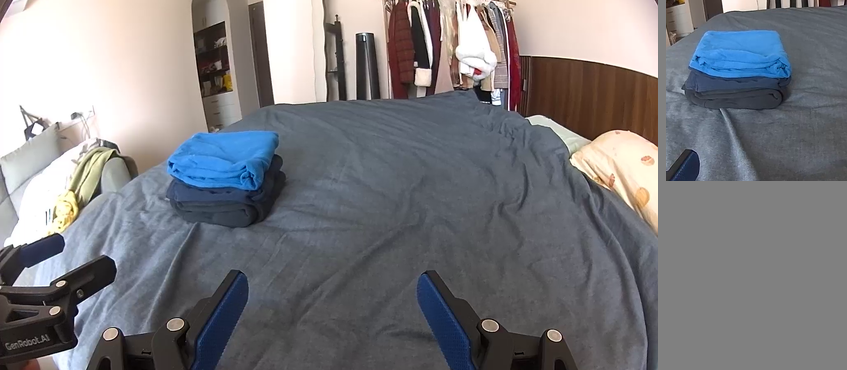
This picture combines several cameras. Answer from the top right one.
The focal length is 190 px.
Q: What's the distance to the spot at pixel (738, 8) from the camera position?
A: around 196 centimetres
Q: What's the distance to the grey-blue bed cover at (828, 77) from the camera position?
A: around 50 centimetres
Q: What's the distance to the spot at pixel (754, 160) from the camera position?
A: around 29 centimetres
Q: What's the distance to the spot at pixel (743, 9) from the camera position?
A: around 195 centimetres
